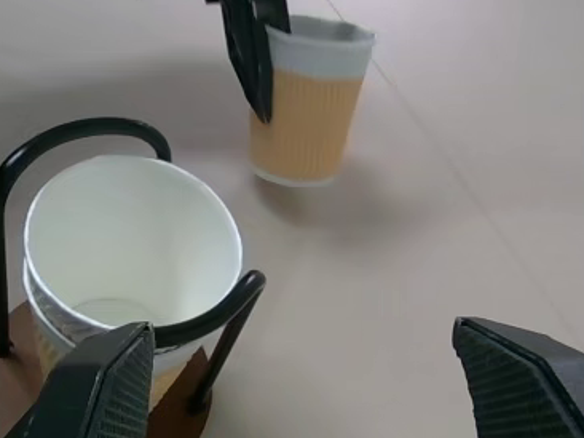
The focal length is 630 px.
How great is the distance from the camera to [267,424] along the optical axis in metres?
0.31

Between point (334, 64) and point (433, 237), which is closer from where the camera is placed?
point (334, 64)

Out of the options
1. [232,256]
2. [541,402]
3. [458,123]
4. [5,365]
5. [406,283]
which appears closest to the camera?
[541,402]

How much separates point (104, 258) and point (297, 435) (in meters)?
0.14

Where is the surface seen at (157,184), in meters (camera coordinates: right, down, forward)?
(-0.051, -0.013, 0.237)

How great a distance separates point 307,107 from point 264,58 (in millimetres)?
37

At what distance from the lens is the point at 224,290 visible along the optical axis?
0.23m

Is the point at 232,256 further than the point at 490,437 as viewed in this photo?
Yes

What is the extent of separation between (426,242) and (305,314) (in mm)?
121

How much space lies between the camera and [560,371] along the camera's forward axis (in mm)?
79

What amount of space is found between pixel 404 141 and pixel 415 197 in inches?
2.28

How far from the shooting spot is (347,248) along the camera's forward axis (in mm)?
409

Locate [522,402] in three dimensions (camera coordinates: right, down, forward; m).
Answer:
(0.030, 0.024, 0.083)

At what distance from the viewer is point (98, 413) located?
0.07 metres

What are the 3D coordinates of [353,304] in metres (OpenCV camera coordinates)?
(0.036, 0.052, 0.382)

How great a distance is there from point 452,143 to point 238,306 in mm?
362

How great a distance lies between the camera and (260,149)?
0.39 meters

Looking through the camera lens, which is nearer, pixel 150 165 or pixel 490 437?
pixel 490 437

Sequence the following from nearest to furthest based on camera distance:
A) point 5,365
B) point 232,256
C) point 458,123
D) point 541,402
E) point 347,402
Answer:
point 541,402, point 232,256, point 5,365, point 347,402, point 458,123

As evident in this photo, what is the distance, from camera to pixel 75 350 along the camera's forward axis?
0.273 feet

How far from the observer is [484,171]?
0.52 meters

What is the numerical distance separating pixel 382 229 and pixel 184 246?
0.707ft

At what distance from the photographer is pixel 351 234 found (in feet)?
1.37
